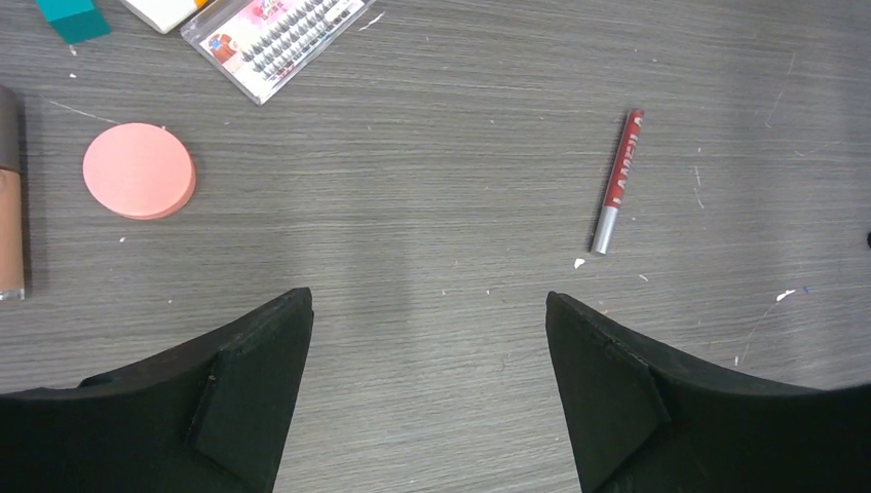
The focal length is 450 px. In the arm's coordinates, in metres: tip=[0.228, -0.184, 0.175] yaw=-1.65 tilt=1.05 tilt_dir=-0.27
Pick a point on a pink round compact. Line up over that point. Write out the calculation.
Pink round compact: at (140, 174)
Spot straight below the gripper: (355, 308)
Offset right in the image ≈ -0.128 m
Offset up in the image ≈ 0.076 m
Image right, in the arm's axes = (cos(yaw), sin(yaw)) = (cos(-1.65), sin(-1.65)) = (-0.079, -0.997)
Image up, in the arm's axes = (-sin(yaw), cos(yaw)) = (0.997, -0.079)
Move = offset right × image right + offset up × image up = -0.128 × (-0.079, -0.997) + 0.076 × (0.997, -0.079) = (0.086, 0.122) m
Goal = tip + move = (0.228, -0.184) + (0.086, 0.122) = (0.314, -0.062) m
Distance to move = √(0.086² + 0.122²) = 0.149 m
Lined up before moving (within 0.02 m)? 0.149 ≥ 0.02, so no
